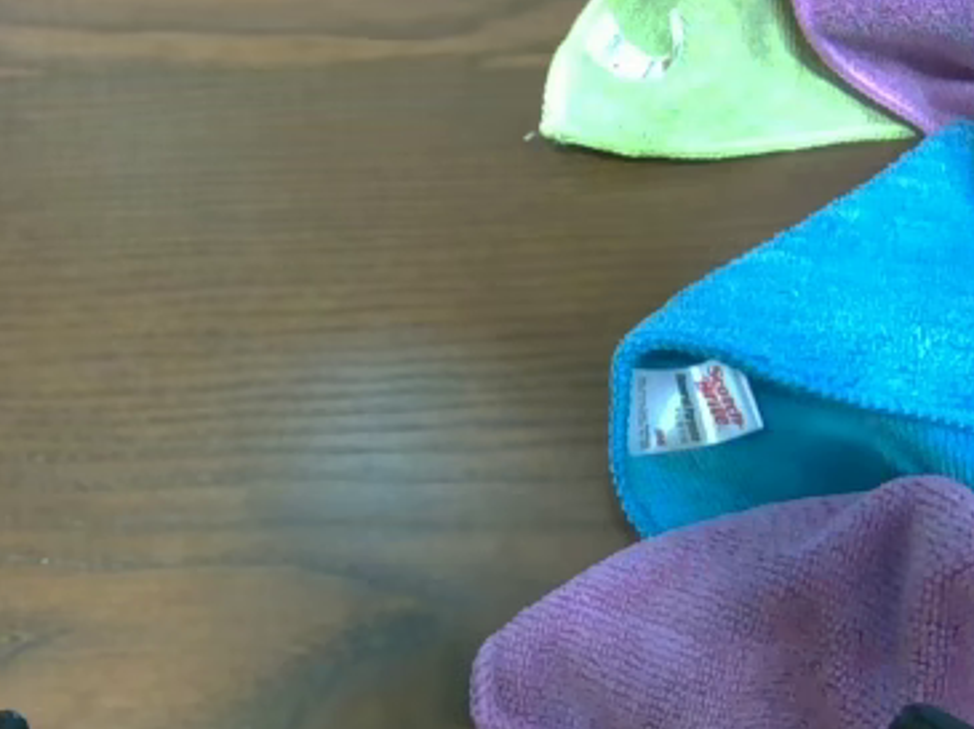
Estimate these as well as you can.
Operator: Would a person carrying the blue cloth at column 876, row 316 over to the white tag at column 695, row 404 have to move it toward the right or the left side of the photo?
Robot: left
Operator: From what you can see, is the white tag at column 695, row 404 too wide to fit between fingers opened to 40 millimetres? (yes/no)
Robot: No.
